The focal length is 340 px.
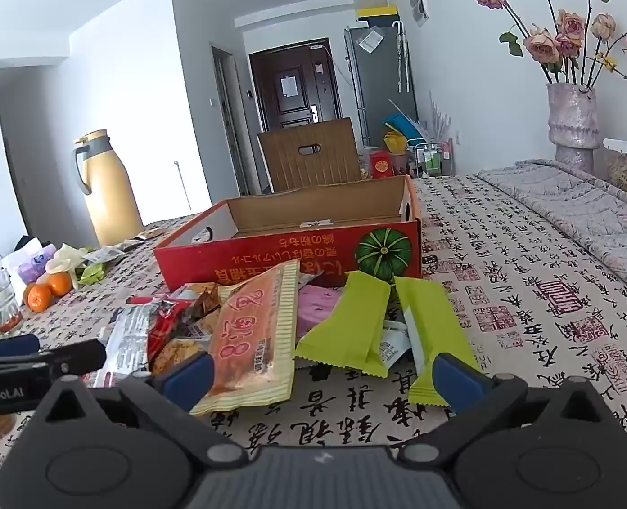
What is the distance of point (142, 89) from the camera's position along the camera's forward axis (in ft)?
8.138

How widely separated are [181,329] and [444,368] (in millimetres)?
251

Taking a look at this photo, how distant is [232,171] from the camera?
11.411 ft

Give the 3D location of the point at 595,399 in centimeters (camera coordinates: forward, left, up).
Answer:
(5.6, -7.1, -3.5)

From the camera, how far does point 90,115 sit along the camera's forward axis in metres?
2.578

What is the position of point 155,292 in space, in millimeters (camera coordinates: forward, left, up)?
(445, 229, -51)

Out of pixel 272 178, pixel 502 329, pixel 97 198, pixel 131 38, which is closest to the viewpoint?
pixel 502 329

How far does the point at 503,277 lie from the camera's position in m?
0.313

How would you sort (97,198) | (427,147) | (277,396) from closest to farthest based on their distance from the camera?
(277,396), (97,198), (427,147)

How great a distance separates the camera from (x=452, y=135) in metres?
1.900

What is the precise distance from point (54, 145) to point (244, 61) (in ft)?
9.040

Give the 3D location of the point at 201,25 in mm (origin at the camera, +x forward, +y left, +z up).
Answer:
(2778, 1186, 2420)

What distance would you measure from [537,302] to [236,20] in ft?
16.375

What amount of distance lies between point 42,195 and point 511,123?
4.389 m

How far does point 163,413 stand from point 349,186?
19.62 inches

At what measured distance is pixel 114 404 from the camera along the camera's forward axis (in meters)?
0.069

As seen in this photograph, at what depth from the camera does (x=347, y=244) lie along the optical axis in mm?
335

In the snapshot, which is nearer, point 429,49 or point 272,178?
point 272,178

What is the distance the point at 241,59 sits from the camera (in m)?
3.997

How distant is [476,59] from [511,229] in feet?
4.172

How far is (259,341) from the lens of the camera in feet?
0.758

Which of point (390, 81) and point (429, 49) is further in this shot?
point (390, 81)

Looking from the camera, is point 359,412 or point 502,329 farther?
point 502,329
